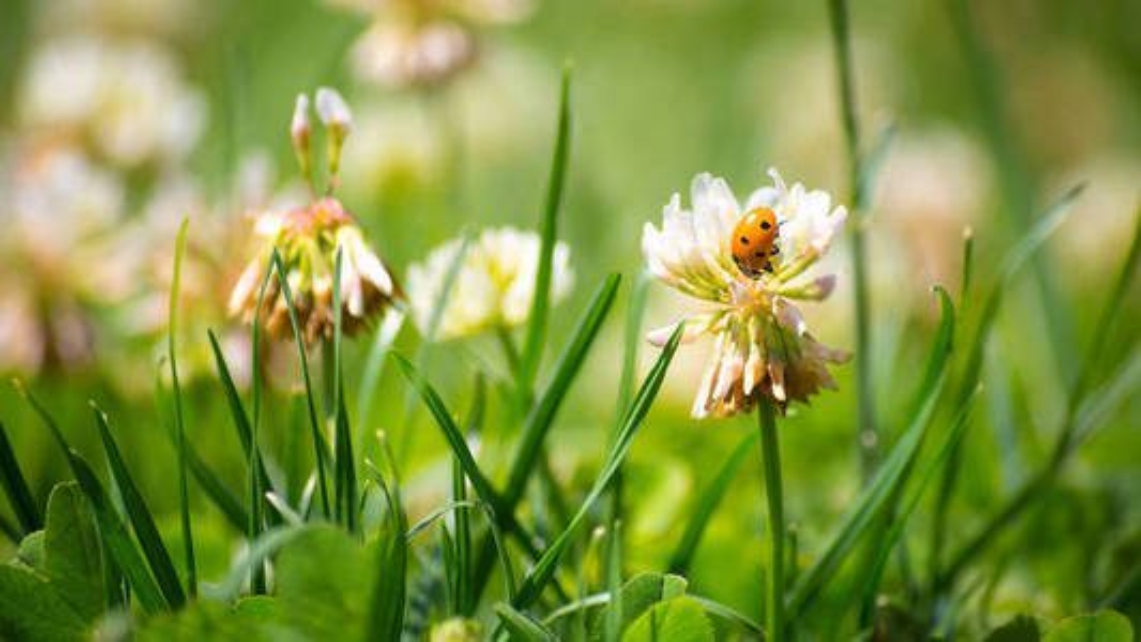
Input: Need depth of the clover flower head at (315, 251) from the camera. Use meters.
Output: about 0.146m
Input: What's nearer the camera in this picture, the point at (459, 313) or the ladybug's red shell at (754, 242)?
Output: the ladybug's red shell at (754, 242)
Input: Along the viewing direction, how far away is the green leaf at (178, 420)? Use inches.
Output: about 5.4in
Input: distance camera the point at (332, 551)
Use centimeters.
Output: about 12.5cm
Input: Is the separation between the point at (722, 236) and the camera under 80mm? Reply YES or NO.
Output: NO
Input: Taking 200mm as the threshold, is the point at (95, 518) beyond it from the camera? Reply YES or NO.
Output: NO
